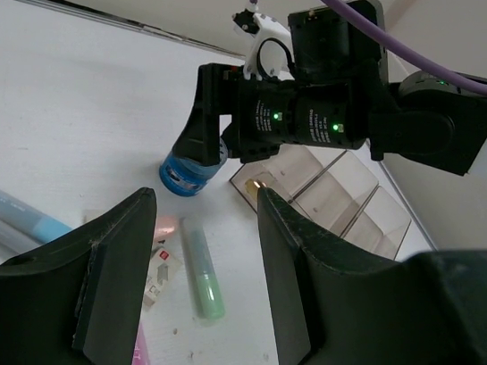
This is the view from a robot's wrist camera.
Q: If the arm was aimed at the green marker at (x=204, y=280) but stopped at the light blue marker at (x=16, y=209), on which side of its target did it miss, right or left?
A: left
Q: If the arm carries something sideways from the light blue marker at (x=16, y=209) to the green marker at (x=204, y=280), which direction does it move across the picture, left or right?
A: right
Q: If the photo is rotated 90 degrees clockwise, which ends up farther left: the green marker at (x=204, y=280) or the jar?
A: the green marker
